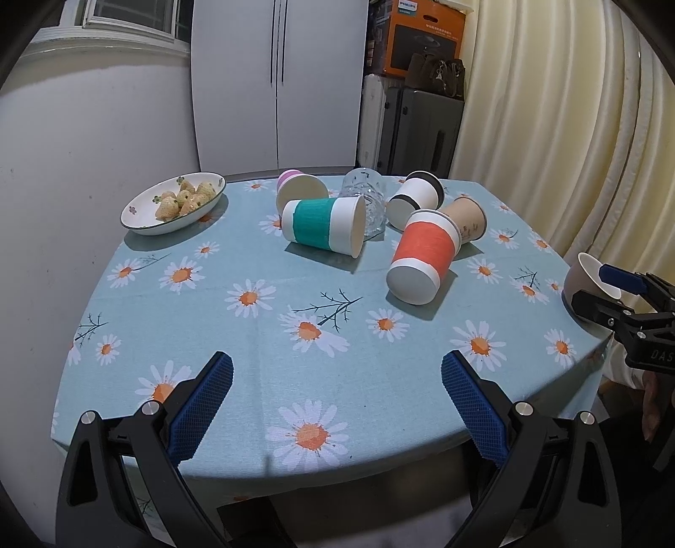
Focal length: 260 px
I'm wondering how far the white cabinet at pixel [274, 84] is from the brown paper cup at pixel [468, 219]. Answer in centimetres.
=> 143 centimetres
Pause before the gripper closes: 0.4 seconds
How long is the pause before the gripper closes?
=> The pause before the gripper closes is 0.4 seconds.
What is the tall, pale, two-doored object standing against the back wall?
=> It is a cabinet.
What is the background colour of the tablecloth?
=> Light blue
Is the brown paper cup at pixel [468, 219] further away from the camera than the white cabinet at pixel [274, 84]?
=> No
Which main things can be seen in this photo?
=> Cups, a bowl, a table, a cabinet, a curtain, grippers
